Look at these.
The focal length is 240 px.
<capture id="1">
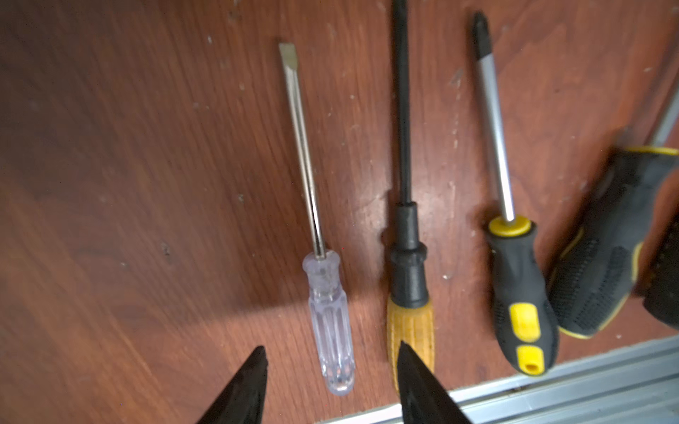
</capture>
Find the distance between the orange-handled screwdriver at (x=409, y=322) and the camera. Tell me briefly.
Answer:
Maybe 10.6 centimetres.
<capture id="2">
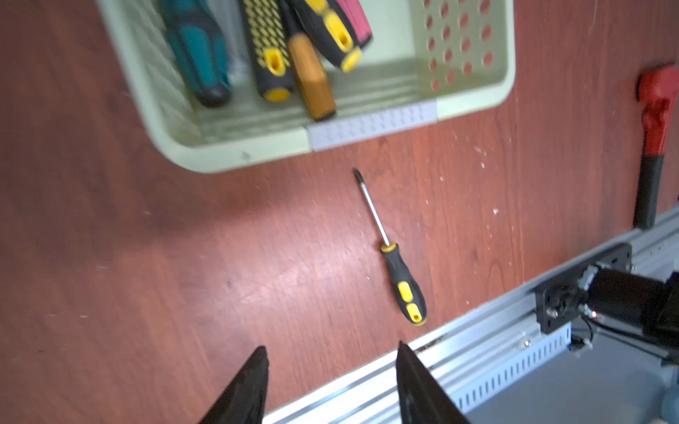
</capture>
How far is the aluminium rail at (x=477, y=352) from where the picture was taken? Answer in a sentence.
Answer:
It's 30.0 centimetres away.
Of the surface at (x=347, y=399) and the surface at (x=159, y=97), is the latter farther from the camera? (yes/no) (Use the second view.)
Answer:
no
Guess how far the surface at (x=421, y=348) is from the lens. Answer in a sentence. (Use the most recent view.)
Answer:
I'd say 27.0 centimetres.
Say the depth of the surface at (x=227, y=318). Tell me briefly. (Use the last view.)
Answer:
About 19.9 centimetres.
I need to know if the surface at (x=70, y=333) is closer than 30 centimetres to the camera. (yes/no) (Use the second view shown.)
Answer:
yes
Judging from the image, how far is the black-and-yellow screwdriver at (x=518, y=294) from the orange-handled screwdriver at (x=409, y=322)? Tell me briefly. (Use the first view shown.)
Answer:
Just about 5.1 centimetres.
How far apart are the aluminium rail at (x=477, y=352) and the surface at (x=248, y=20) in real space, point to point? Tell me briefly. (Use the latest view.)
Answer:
About 39.6 centimetres.
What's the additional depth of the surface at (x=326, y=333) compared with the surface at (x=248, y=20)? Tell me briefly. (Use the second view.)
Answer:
7.5 centimetres more distance.
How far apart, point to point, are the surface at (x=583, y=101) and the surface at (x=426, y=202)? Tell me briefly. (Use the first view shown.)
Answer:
Around 7.2 centimetres.
